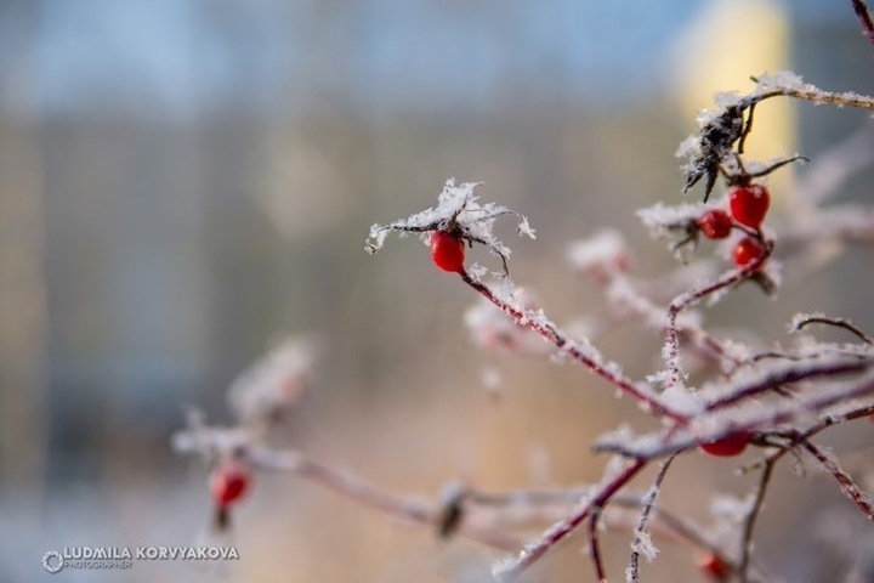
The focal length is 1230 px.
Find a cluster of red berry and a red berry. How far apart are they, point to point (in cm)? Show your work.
Cluster of red berry: pixel (741, 214), depth ≈ 34.3 cm
Red berry: pixel (727, 445), depth ≈ 30.1 cm
Offset in the image plane ≈ 6.1 cm
Depth offset = 34.3 - 30.1 = 4.2 cm
Straight-line distance = √(offset in the image plane² + depth offset²) = √(6.1² + 4.2²) = 7.4 cm
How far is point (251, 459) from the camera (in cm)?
47.7
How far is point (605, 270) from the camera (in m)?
0.445
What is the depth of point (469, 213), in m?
0.319
